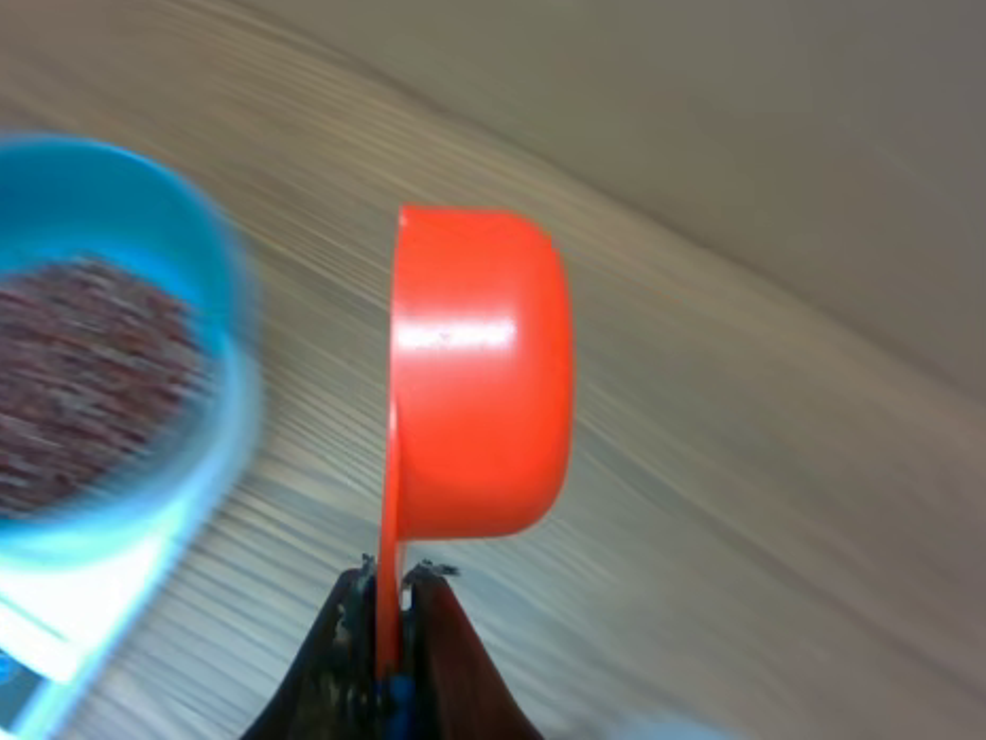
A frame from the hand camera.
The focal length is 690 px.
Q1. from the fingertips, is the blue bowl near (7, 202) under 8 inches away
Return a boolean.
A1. False

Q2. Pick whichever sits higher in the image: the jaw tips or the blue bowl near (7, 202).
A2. The blue bowl near (7, 202) is higher in the image.

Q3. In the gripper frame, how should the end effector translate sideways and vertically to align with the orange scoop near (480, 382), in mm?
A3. Shift 10 millimeters to the right and 25 millimeters up.

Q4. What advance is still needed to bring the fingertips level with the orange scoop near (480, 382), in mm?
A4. Around 19 millimeters.

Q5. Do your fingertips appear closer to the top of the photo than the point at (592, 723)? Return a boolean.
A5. True.

